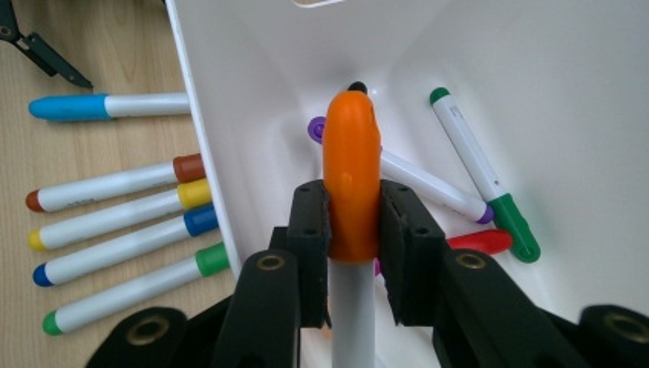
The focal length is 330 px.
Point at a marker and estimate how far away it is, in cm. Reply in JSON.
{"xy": [510, 221], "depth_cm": 21.8}
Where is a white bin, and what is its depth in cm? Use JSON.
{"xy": [539, 63], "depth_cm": 18.4}
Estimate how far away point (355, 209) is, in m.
0.096
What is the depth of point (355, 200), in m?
0.096
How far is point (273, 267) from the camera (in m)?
0.068
